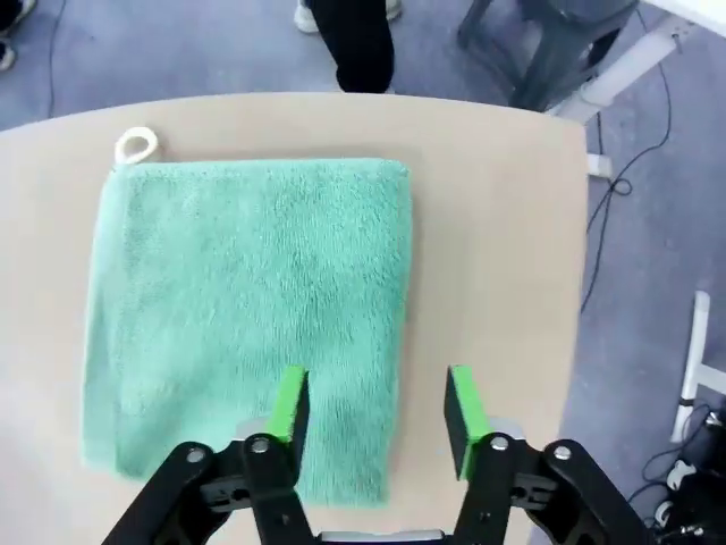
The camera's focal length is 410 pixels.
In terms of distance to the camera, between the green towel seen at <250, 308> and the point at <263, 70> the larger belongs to the point at <263, 70>.
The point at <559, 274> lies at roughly 20 centimetres from the camera.
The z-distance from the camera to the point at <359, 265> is 18 centimetres.
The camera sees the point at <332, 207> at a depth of 18 centimetres.
